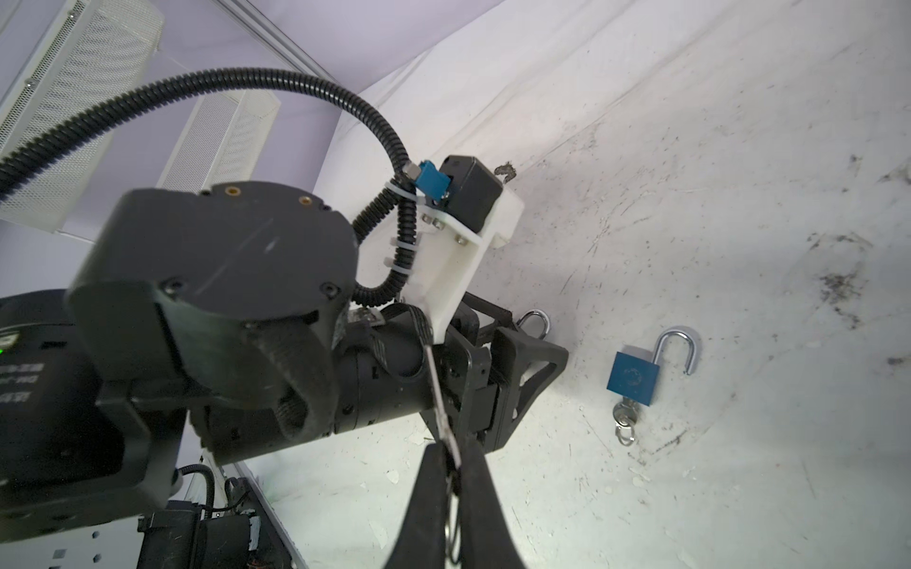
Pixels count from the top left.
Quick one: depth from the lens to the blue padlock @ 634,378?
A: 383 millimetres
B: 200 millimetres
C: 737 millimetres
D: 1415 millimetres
B
